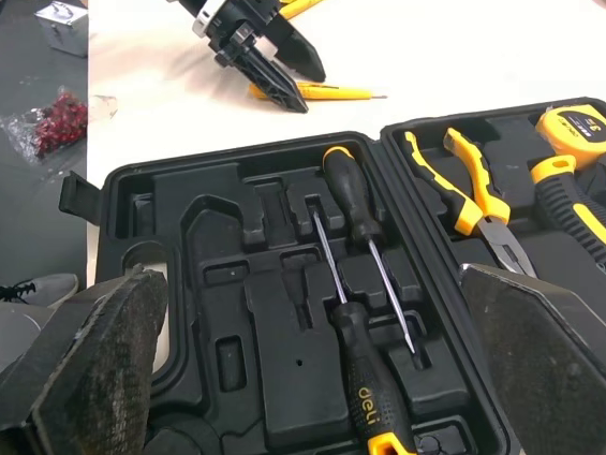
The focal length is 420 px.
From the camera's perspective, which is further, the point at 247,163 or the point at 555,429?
the point at 247,163

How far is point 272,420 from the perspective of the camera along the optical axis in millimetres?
191

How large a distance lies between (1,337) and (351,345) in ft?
1.05

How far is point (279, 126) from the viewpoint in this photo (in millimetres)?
360

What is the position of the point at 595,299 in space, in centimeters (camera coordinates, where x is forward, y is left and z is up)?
(22.8, -15.5, -3.8)

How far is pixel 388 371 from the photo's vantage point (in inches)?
8.15

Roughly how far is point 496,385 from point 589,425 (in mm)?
27

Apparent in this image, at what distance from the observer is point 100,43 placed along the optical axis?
18.09 inches

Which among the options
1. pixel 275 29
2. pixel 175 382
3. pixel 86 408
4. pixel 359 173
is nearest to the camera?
pixel 86 408

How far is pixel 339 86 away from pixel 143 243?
9.47 inches

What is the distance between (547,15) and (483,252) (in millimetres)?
385

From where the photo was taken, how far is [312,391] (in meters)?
0.20

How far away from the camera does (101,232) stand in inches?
9.98

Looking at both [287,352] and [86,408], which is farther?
[287,352]

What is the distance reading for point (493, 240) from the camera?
0.820 feet

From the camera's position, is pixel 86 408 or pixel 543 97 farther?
pixel 543 97

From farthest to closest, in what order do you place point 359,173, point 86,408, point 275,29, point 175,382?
point 275,29 > point 359,173 > point 175,382 > point 86,408

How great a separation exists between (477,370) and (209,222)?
0.18 meters

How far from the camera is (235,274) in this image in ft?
0.83

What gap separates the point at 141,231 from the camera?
0.894ft

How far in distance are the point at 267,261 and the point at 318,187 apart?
6.4cm

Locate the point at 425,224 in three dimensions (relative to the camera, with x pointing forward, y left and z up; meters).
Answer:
(0.258, -0.073, 0.002)

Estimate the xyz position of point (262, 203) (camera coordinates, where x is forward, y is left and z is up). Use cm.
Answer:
(28.8, 2.8, 1.6)
